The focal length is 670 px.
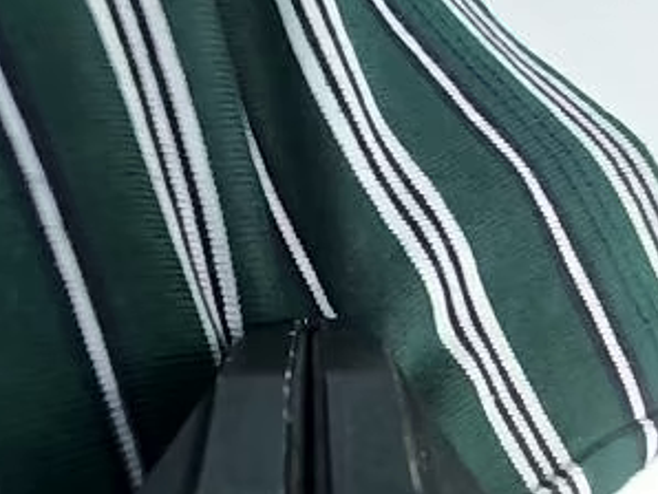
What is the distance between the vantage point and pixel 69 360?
8.0 cm

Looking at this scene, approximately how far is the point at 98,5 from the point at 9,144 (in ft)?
0.084

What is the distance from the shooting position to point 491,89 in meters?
0.128

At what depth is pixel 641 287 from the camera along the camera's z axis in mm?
115

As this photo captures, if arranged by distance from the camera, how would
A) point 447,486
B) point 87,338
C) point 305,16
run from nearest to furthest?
point 447,486 → point 87,338 → point 305,16

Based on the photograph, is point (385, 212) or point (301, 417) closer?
point (301, 417)

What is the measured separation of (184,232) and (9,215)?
2.2 cm

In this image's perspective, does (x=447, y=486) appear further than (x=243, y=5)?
No

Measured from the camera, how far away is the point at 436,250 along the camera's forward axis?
0.105 meters

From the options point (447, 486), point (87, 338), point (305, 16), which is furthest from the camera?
point (305, 16)

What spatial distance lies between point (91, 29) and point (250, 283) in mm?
42

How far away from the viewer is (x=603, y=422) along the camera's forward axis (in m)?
0.107

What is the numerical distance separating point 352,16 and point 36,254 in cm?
6.7

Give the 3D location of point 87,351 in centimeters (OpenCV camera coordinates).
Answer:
(-3.0, 1.3, 8.1)

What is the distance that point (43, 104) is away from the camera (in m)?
0.090

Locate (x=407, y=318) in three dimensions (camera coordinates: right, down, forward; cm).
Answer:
(1.1, 1.1, 9.8)

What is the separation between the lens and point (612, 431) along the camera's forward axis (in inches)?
4.22

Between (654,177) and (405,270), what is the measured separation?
0.065 metres

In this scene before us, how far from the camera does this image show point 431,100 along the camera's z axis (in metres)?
0.119

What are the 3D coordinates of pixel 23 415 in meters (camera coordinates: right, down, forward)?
(-0.036, 0.020, 0.075)

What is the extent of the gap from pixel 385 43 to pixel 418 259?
1.60 inches

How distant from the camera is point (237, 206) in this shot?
0.099m

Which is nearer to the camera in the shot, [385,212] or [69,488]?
[69,488]
